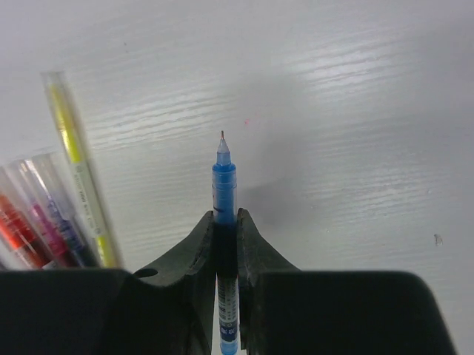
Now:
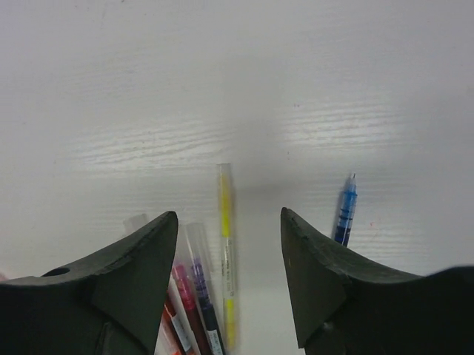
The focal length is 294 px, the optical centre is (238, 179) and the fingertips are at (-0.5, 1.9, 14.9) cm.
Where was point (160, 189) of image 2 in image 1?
out of view
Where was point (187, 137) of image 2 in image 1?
out of view
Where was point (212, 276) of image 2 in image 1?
[77, 214]
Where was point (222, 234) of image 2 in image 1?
[70, 160]
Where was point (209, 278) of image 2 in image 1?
[74, 216]
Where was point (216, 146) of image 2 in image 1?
[37, 43]
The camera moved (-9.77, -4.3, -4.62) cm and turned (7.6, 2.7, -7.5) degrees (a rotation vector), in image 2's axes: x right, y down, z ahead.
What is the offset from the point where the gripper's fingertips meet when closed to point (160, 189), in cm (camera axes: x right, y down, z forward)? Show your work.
Match in image 1: out of view, so can't triangulate
Estimated depth ~ 22.1 cm
Right of the camera = (x - centre x) * depth / focal length = (160 - 238) * 22.1 / 294 = -5.9 cm
Down from the camera = (y - centre y) * depth / focal length = (189 - 179) * 22.1 / 294 = 0.8 cm
From the fingertips = (right, down, depth) - fingertips = (-5.9, 0.8, 22.1) - (-0.5, 1.9, 14.9) = (-5.4, -1.1, 7.2) cm
Between the fingers? no
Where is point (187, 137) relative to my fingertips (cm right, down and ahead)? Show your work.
Match in image 1: out of view, so can't triangulate
Estimated depth ~ 21.5 cm
Right of the camera = (x - centre x) * depth / focal length = (187 - 238) * 21.5 / 294 = -3.7 cm
Down from the camera = (y - centre y) * depth / focal length = (137 - 179) * 21.5 / 294 = -3.1 cm
From the fingertips = (right, down, depth) - fingertips = (-3.7, -3.1, 21.5) - (-0.5, 1.9, 14.9) = (-3.2, -5.0, 6.6) cm
Between the fingers? no
